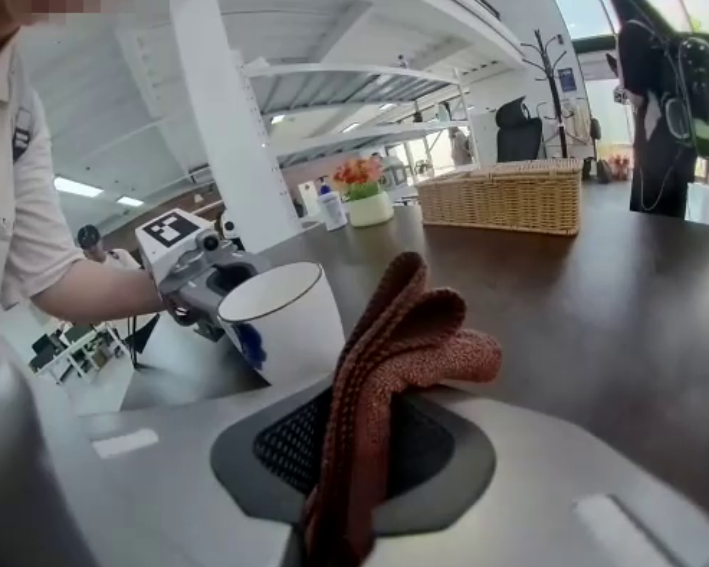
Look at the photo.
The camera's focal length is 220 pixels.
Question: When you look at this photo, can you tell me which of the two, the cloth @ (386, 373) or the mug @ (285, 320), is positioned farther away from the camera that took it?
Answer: I'd go with the mug.

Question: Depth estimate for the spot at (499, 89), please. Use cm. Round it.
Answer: Close to 280 cm.

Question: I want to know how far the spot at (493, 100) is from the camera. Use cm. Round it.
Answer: I'd estimate 301 cm.

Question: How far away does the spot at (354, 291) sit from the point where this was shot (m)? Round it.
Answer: Depth: 0.31 m.

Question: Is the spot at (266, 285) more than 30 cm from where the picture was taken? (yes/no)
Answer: No.

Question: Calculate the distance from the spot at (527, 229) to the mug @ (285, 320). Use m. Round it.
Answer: It's about 0.38 m.

